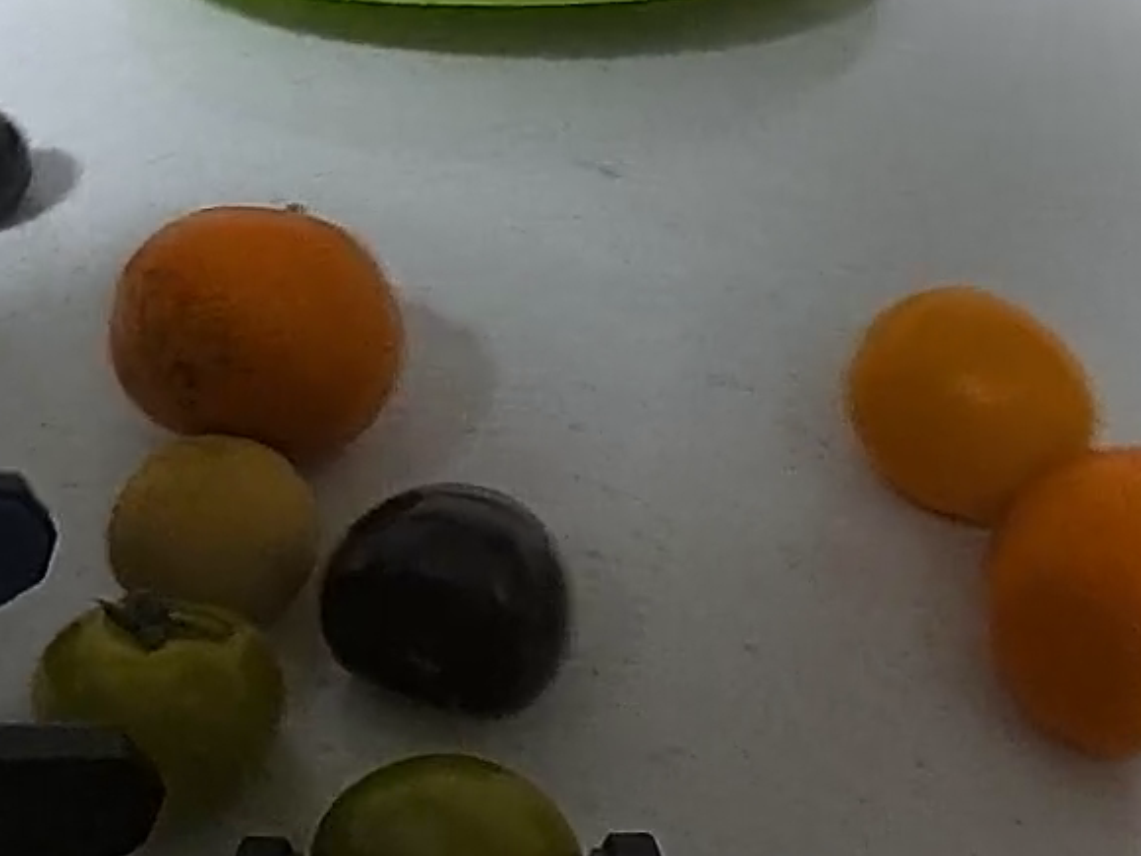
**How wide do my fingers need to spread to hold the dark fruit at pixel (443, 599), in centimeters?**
Measured across, the dark fruit at pixel (443, 599) comes to 2.9 centimeters.

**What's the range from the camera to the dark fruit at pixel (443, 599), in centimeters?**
The dark fruit at pixel (443, 599) has a depth from the camera of 13.7 centimeters.

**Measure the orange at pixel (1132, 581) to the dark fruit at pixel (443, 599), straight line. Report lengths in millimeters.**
A string stretched from the orange at pixel (1132, 581) to the dark fruit at pixel (443, 599) would measure 81 millimeters.

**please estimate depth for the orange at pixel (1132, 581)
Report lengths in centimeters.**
From where the picture was taken, the orange at pixel (1132, 581) is about 12.5 centimeters away.

